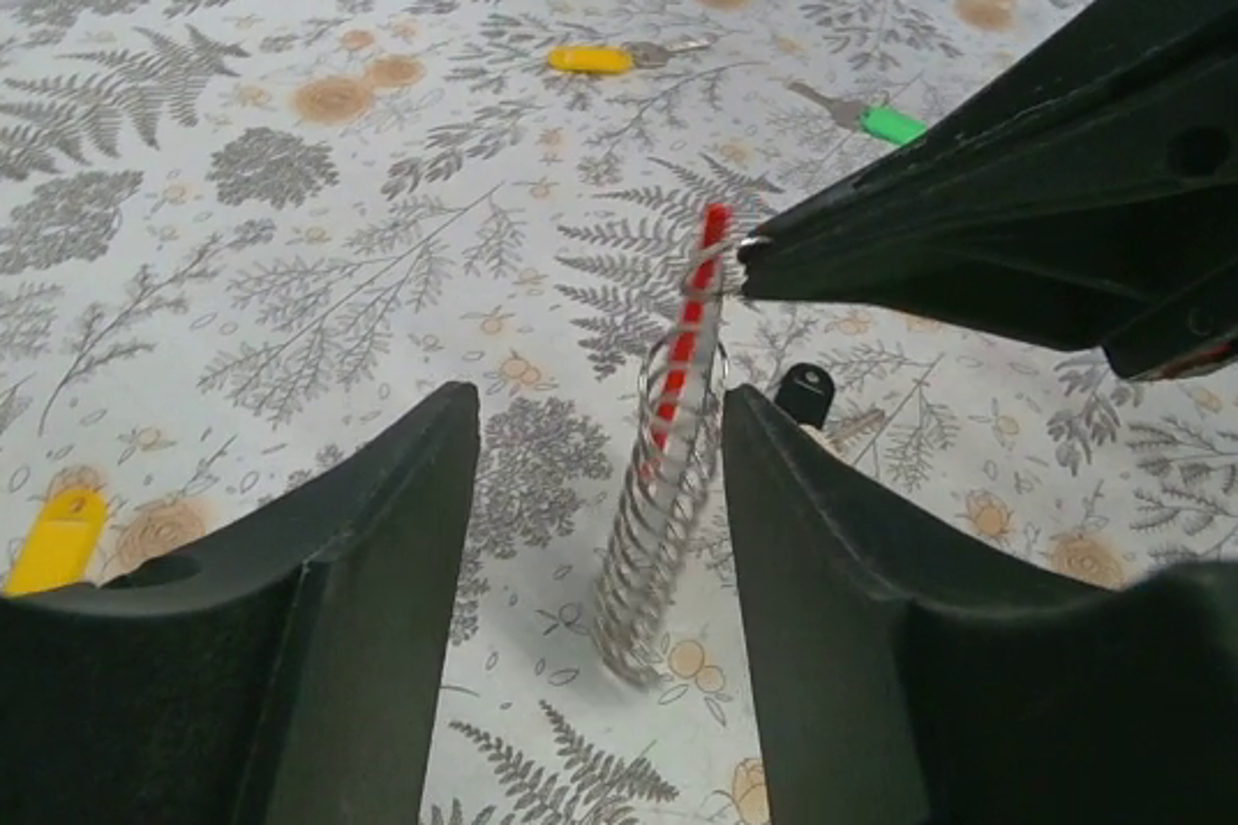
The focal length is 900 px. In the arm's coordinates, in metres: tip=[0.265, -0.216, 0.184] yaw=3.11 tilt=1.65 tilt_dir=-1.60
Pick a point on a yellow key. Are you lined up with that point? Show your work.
Yellow key: at (61, 544)
Where the gripper would land if lowered straight down: (543, 744)
Offset right in the picture: about -0.163 m
Offset up in the picture: about 0.055 m
Picture right, in the arm's axes = (cos(yaw), sin(yaw)) = (cos(3.11), sin(3.11)) = (-1.000, 0.032)
Picture up, in the arm's axes = (-sin(yaw), cos(yaw)) = (-0.032, -1.000)
Move = offset right * picture right + offset up * picture up = -0.163 * (-1.000, 0.032) + 0.055 * (-0.032, -1.000) = (0.161, -0.060) m
Target = tip + move = (0.265, -0.216) + (0.161, -0.060) = (0.426, -0.276) m
Distance to move = sqrt(0.161^2 + (-0.060)^2) = 0.172 m
Lined up (within 0.02 m)? 0.172 >= 0.02, so no
